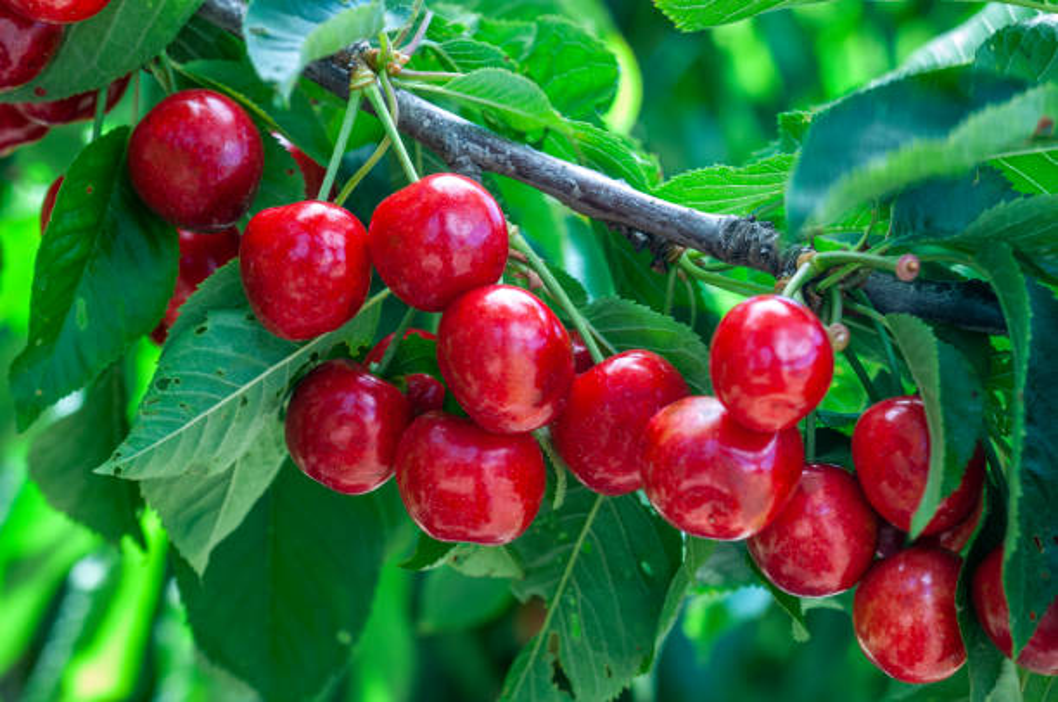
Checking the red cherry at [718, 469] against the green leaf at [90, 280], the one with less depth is the red cherry.
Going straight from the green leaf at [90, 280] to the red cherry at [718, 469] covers 11.8 centimeters.
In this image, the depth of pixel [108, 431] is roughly 37.8 centimeters.
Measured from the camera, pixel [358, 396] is 27.6 centimeters away.
